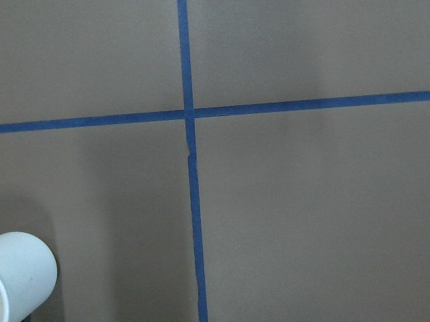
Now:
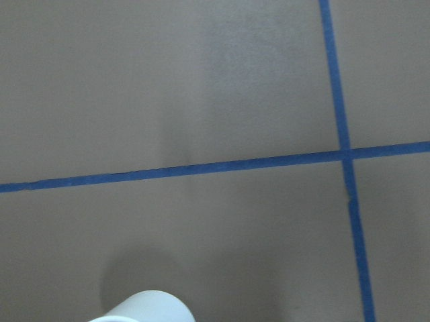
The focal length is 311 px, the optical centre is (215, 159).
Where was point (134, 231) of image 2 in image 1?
[6, 177]
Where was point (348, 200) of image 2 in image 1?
[188, 154]
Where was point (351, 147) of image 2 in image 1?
[193, 107]
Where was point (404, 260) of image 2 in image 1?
[230, 205]
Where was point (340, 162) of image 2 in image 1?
[184, 120]
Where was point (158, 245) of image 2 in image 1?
[28, 189]
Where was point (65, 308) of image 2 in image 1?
out of view
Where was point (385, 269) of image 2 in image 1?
[214, 212]
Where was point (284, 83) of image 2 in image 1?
[139, 45]
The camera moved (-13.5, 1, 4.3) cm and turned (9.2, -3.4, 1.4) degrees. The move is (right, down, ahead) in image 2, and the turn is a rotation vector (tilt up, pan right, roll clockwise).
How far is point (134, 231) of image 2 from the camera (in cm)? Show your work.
Match in image 1: (6, 177)
Lens distortion: small
With the camera's turn undone = (6, 177) rotated by (-9.2, 3.4, -1.4) degrees = (28, 231)
Parallax in x = 28 - 134 = -106 px
Pixels from centre = 28 - 215 = -187 px
Depth = (focal length * move right - pixels from centre * move ahead) / parallax = (311 * (-13.5) - (-187) * 4.3) / (-106) = (-4198.5 - (-804.1)) / (-106) = -3394.4 / (-106) = 32.0 cm
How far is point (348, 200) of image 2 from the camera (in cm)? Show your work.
Match in image 1: (188, 154)
Lens distortion: small
With the camera's turn undone = (188, 154) rotated by (-9.2, 3.4, -1.4) degrees = (207, 205)
Parallax in x = 207 - 348 = -141 px
Pixels from centre = 207 - 215 = -8 px
Depth = (focal length * move right - pixels from centre * move ahead) / parallax = (311 * (-13.5) - (-8) * 4.3) / (-141) = (-4198.5 - (-34.4)) / (-141) = -4164.1 / (-141) = 29.5 cm
